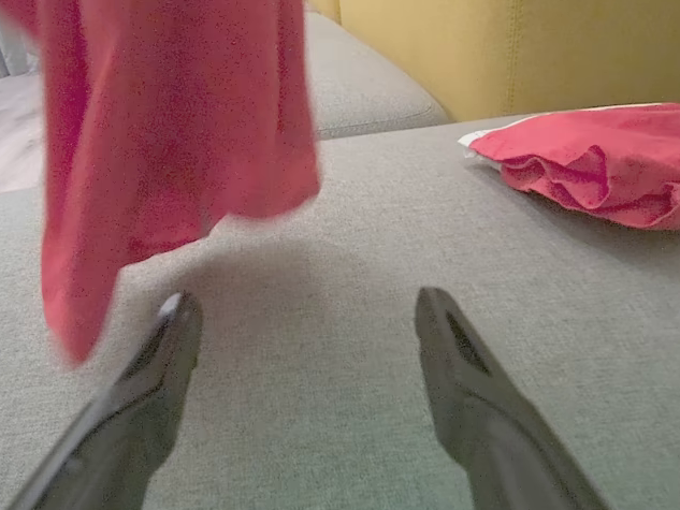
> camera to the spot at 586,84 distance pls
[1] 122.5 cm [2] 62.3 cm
2
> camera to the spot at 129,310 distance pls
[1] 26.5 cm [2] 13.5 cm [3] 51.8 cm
1
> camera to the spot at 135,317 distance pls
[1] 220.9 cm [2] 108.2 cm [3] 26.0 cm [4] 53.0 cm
3
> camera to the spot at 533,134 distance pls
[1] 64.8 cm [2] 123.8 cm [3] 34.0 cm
3
